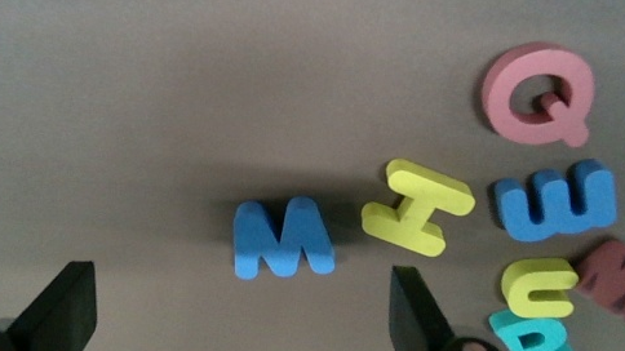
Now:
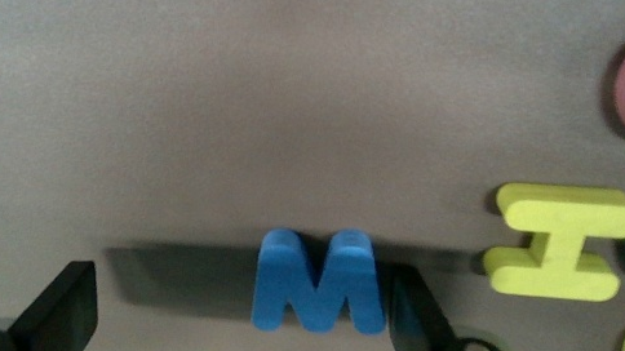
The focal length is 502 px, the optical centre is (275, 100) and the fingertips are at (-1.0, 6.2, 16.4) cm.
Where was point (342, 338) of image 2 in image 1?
[302, 278]
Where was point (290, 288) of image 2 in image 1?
[261, 243]
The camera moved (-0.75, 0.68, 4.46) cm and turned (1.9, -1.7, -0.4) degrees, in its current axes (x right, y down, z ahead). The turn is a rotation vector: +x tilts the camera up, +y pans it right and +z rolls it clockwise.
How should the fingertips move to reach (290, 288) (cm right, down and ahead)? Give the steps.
In image 1: (261, 243)
Lens distortion: small
Without the rotation = (261, 243) rotated by (-1.9, 1.7, 0.4) degrees = (275, 261)
Disparity in y = 261 - 288 = -27 px
Pixels from centre = 261 - 100 = 161 px
Depth = (focal length * move down - pixels from centre * move ahead) / disparity = (502 * 0.68 - 161 * 4.46) / (-27) = (341.36 - 718.06) / (-27) = -376.7 / (-27) = 14.0 cm
Right of the camera = (x - centre x) * depth / focal length = (290 - 275) * 14.0 / 502 = 0.4 cm
Down from the camera = (y - centre y) * depth / focal length = (288 - 100) * 14.0 / 502 = 5.2 cm
Offset = (right, down, depth) - fingertips = (0.4, 5.2, 14.0) - (-1.0, 6.2, 16.4) = (1.4, -1.0, -2.4) cm
Between the fingers? maybe
